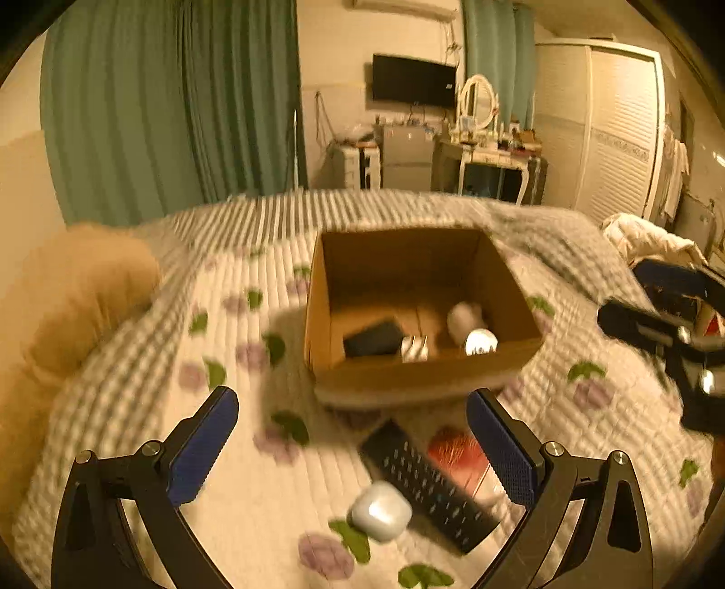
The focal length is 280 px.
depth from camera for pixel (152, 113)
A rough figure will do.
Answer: Roughly 1015 mm.
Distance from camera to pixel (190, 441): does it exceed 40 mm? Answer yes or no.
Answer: Yes.
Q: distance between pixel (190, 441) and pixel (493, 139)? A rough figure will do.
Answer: Roughly 2624 mm.
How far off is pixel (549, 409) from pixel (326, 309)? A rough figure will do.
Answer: Roughly 292 mm.
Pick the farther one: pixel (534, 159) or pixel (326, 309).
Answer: Pixel (534, 159).
